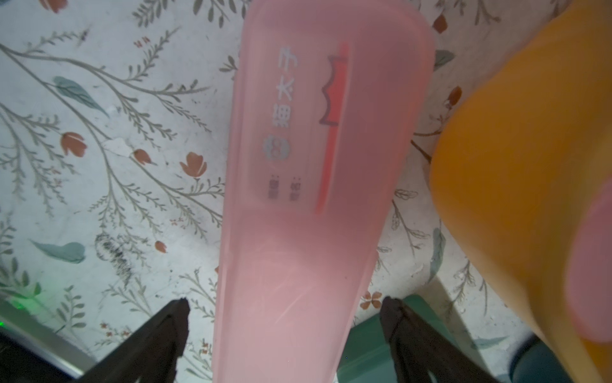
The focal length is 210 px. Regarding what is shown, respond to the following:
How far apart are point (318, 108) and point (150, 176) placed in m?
0.087

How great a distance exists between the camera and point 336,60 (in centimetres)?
8.0

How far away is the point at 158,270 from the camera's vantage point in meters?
0.121

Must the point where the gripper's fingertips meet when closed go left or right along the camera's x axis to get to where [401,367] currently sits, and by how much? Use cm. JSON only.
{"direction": "right", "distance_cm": 4.3}

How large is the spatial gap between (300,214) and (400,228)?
0.060m

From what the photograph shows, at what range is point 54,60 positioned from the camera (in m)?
0.092

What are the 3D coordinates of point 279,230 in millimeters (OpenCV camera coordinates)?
(-5, 18, 99)

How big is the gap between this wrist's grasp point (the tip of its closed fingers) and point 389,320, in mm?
42

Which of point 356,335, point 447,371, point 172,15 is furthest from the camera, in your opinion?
point 356,335

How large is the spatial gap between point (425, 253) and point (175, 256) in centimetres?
14.0

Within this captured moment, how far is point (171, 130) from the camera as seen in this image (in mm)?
101

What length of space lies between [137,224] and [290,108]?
3.87 inches

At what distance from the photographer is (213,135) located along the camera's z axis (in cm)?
10.3

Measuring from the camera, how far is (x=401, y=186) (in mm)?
109

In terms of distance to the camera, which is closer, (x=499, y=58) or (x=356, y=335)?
(x=499, y=58)

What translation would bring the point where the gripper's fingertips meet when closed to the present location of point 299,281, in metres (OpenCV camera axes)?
(0.004, -0.006, 0.015)

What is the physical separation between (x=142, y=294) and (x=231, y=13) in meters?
0.145

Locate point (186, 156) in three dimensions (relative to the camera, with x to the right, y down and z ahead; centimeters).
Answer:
(-5.1, -1.5, 10.5)

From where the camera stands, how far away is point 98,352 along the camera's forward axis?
13.7 cm

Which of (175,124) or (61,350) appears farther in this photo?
(61,350)

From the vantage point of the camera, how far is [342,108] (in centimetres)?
8.3

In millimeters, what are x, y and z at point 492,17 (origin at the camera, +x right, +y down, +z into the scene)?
(87, -69, 92)

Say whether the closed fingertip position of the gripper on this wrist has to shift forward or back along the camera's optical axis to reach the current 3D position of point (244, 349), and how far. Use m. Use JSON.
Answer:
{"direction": "forward", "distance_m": 0.040}

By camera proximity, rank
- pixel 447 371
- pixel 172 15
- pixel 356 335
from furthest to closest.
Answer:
1. pixel 356 335
2. pixel 172 15
3. pixel 447 371

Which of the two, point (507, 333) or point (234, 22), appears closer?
point (234, 22)

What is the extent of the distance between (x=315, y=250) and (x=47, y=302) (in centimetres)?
16.1

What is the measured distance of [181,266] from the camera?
121 mm
